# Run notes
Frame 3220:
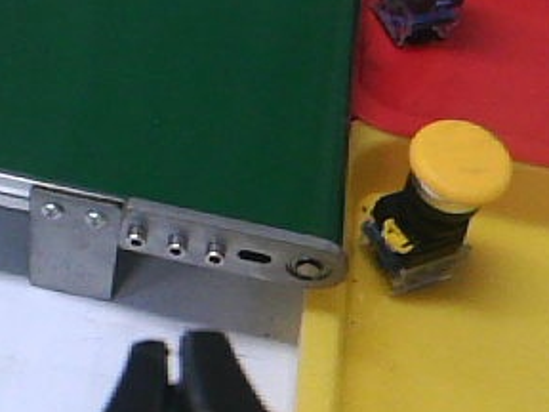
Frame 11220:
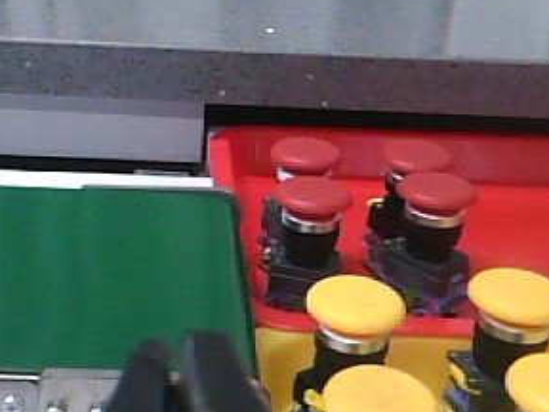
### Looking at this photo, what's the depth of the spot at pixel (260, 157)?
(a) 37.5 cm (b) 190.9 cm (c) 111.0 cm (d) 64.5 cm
(d)

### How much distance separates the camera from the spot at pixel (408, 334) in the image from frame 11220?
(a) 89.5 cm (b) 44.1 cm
(b)

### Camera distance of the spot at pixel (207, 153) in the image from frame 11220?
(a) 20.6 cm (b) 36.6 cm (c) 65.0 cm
(c)

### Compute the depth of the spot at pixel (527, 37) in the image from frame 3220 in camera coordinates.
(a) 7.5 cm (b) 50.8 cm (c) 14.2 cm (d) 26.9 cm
(b)

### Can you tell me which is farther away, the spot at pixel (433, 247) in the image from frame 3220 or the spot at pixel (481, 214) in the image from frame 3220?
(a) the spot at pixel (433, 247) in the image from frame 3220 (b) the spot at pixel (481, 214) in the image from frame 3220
(b)

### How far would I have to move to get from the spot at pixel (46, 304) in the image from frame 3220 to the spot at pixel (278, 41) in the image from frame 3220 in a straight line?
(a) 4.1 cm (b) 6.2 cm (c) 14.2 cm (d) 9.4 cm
(c)

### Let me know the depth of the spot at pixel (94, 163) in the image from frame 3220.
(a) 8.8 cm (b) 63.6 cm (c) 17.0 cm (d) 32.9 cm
(d)

